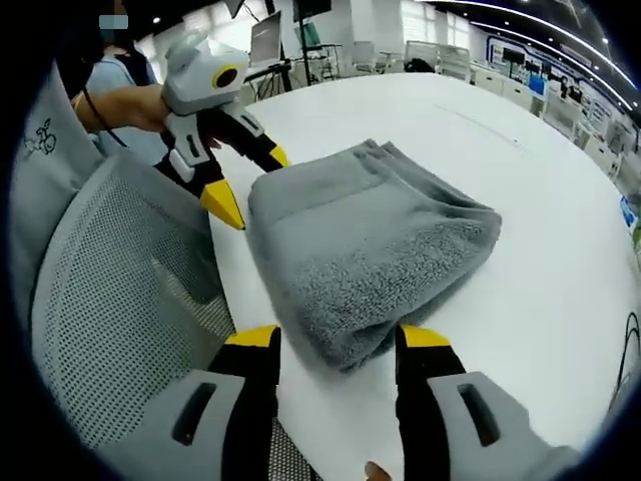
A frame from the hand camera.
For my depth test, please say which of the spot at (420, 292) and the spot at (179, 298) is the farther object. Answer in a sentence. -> The spot at (179, 298), it's more distant.
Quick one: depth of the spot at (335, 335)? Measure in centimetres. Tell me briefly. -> Roughly 11.4 cm.
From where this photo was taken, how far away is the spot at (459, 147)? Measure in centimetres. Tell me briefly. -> 29.3 cm or so.
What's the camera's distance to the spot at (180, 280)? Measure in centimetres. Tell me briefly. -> Looks like 16.3 cm.
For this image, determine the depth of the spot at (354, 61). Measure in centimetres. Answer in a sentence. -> Its depth is about 265.3 cm.
